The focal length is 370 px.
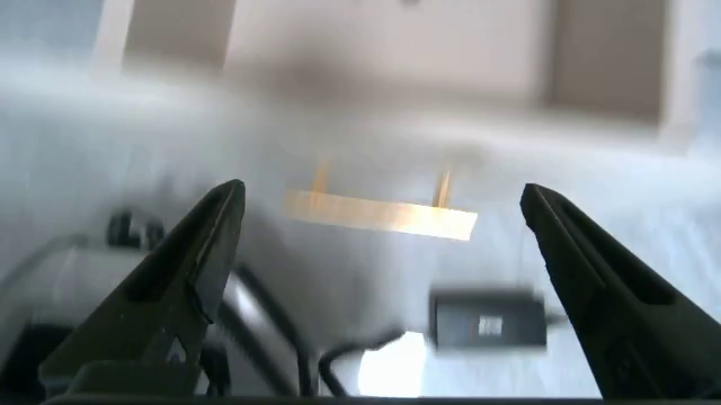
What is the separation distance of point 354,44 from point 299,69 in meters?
0.063

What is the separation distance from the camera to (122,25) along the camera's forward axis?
23.4cm

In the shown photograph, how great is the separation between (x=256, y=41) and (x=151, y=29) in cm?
13.3

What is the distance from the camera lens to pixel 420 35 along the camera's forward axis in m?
0.380

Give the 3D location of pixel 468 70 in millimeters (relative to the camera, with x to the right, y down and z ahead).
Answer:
(114, -136, 375)

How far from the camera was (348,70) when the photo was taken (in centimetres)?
37.7

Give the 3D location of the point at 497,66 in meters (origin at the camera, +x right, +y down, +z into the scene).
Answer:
(0.144, -0.140, 0.375)

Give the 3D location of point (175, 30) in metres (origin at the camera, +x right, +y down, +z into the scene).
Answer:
(-0.143, -0.135, 0.285)

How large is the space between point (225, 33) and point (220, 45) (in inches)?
0.67

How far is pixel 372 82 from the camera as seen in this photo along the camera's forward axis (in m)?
0.376

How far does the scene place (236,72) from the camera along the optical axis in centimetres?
37.2

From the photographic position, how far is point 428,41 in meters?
0.379

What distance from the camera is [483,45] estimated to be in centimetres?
37.8

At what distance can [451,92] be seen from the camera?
37.4cm

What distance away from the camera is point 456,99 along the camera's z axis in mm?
372

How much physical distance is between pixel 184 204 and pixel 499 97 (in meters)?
0.618

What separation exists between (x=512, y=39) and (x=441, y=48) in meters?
0.075
